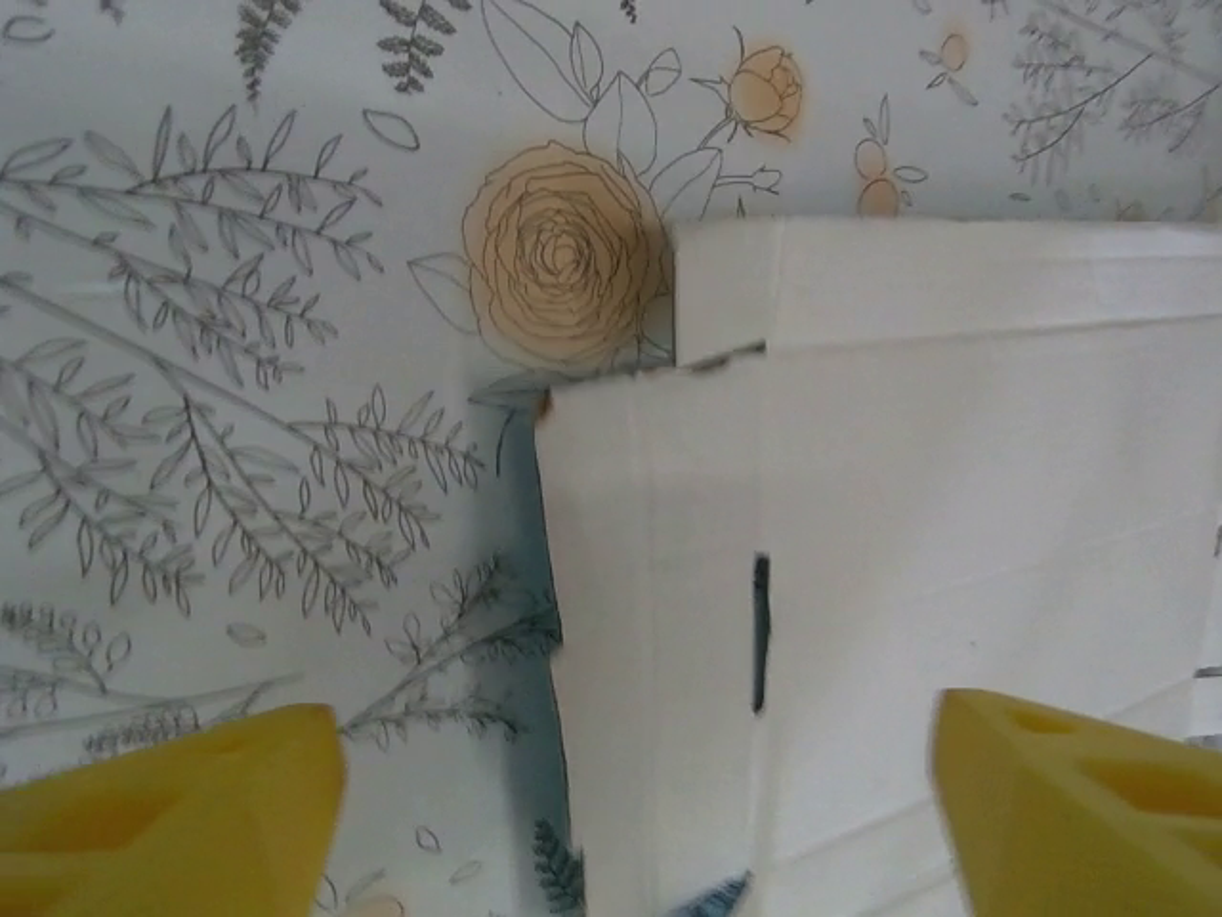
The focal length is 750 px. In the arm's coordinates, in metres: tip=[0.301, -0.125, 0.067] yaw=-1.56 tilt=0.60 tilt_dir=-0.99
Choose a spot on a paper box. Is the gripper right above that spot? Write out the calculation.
Paper box: pixel (961, 449)
Where the gripper would land: (488, 610)
Error right in the image ≈ 0.120 m
Error up in the image ≈ 0.022 m
Image right, in the arm's axes = (cos(yaw), sin(yaw)) = (cos(-1.56), sin(-1.56)) = (0.011, -1.000)
Image up, in the arm's axes = (-sin(yaw), cos(yaw)) = (1.000, 0.011)
Move = error right · image right + error up · image up = 0.120 · (0.011, -1.000) + 0.022 · (1.000, 0.011) = (0.023, -0.120) m
Target = tip + move = (0.301, -0.125) + (0.023, -0.120) = (0.324, -0.245) m
Length of the move = √(0.023² + (-0.120)²) = 0.122 m
Lined up (within 0.02 m)? 0.122 ≥ 0.02, so no
